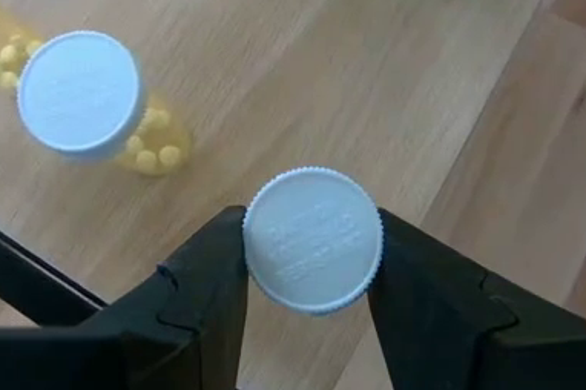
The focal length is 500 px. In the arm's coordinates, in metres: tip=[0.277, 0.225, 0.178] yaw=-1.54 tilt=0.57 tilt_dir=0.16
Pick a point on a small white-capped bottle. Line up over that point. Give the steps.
Small white-capped bottle: at (310, 238)
Spot straight below the gripper: (314, 232)
Error right in the picture: about -0.001 m
Error up in the picture: about -0.002 m
Picture right, in the arm's axes = (cos(yaw), sin(yaw)) = (cos(-1.54), sin(-1.54)) = (0.031, -1.000)
Picture up, in the arm's axes = (-sin(yaw), cos(yaw)) = (1.000, 0.031)
Move = error right * picture right + error up * picture up = -0.001 * (0.031, -1.000) + (-0.002) * (1.000, 0.031) = (-0.002, 0.001) m
New position = tip + move = (0.277, 0.225) + (-0.002, 0.001) = (0.275, 0.226) m
Length of the move = sqrt((-0.002)^2 + 0.001^2) = 0.002 m
Lined up before moving (within 0.02 m)? 0.002 < 0.02, so yes
